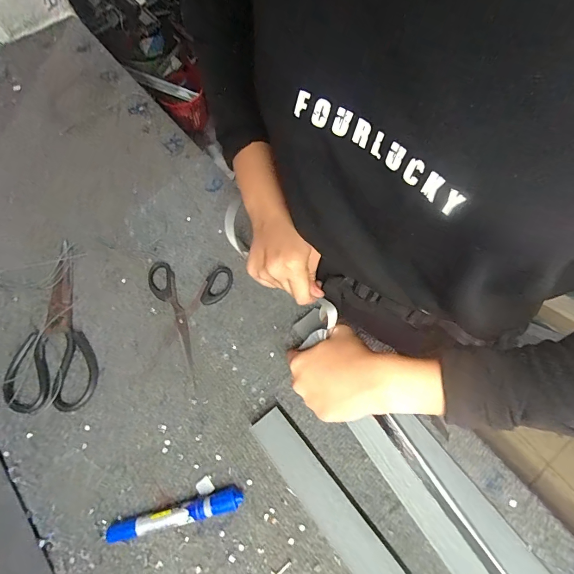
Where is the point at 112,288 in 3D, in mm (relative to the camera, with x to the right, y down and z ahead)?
(-230, 2, 479)

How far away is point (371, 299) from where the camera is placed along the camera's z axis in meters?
0.382

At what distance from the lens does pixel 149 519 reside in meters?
0.364

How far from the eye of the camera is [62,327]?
448mm

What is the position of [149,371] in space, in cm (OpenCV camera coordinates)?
(-16.4, 10.1, 43.2)

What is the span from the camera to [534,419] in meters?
0.262

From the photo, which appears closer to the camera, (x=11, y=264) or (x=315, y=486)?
(x=315, y=486)

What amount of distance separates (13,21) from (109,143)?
12.82 inches

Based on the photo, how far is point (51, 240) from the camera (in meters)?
0.502

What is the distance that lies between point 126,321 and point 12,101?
0.467 m

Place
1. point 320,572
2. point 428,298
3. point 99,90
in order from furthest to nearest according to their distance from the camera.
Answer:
point 99,90
point 320,572
point 428,298

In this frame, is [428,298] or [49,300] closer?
[428,298]

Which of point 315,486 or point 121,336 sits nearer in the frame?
point 315,486

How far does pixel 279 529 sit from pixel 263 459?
0.067 meters

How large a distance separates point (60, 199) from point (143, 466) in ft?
1.297

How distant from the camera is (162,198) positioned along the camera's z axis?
1.738 feet

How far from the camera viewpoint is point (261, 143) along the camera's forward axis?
0.388 metres

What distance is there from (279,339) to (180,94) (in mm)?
1587

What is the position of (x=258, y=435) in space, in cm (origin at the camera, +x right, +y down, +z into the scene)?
(-3.1, 16.0, 39.0)

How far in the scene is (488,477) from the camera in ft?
1.247

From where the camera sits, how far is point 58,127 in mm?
596

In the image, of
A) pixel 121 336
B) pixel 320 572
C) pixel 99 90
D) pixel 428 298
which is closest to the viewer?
pixel 428 298

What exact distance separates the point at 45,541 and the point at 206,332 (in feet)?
0.858
